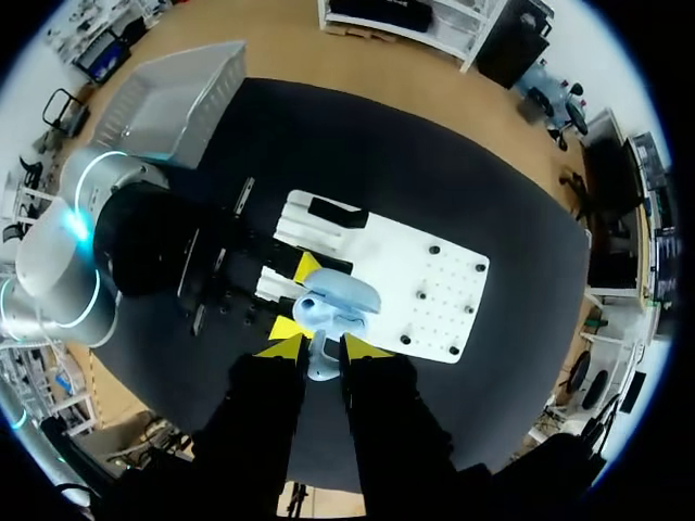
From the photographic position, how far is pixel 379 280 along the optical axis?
0.906ft

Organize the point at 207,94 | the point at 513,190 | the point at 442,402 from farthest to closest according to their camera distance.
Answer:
the point at 513,190 > the point at 442,402 > the point at 207,94

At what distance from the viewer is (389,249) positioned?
279mm

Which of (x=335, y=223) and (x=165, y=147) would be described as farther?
(x=165, y=147)

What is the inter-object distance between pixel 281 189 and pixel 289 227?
5.4 cm

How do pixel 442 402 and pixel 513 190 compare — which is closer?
pixel 442 402

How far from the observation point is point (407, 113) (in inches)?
11.76

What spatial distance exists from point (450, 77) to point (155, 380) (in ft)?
6.698

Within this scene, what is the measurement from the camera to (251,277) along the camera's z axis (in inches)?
11.02

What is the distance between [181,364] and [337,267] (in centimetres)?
28.6

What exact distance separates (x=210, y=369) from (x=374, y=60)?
175.8 cm

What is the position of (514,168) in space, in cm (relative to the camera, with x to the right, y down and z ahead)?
(32.3, -15.1, 29.4)

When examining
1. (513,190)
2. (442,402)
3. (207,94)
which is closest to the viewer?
(207,94)

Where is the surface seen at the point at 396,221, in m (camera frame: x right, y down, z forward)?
(0.082, -0.040, 0.285)

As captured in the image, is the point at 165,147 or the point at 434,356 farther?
the point at 165,147

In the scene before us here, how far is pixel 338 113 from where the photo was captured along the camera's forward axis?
11.71 inches

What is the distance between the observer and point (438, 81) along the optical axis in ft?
3.624

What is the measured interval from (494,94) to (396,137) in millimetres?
1728

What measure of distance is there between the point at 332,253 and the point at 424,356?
186 mm

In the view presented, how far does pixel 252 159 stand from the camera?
0.292m

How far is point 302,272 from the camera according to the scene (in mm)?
145

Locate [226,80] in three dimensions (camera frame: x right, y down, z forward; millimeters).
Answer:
(-167, -271, 256)

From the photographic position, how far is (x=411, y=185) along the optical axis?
0.289 m
